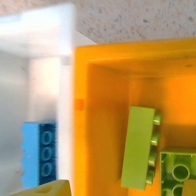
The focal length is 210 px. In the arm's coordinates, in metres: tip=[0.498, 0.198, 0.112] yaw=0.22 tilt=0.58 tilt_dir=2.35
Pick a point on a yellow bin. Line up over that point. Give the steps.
Yellow bin: at (175, 47)
Spot straight below the gripper: (155, 160)
Error right in the image ≈ 0.020 m
Error up in the image ≈ 0.068 m
Image right, in the arm's axes = (cos(yaw), sin(yaw)) = (cos(0.22), sin(0.22)) = (0.976, 0.218)
Image up, in the arm's axes = (-sin(yaw), cos(yaw)) = (-0.218, 0.976)
Move = error right × image right + error up × image up = 0.020 × (0.976, 0.218) + 0.068 × (-0.218, 0.976) = (0.005, 0.071) m
Goal = tip + move = (0.498, 0.198) + (0.005, 0.071) = (0.503, 0.269) m
Length of the move = √(0.005² + 0.071²) = 0.071 m
Already lined up (within 0.02 m)? 0.071 ≥ 0.02, so no
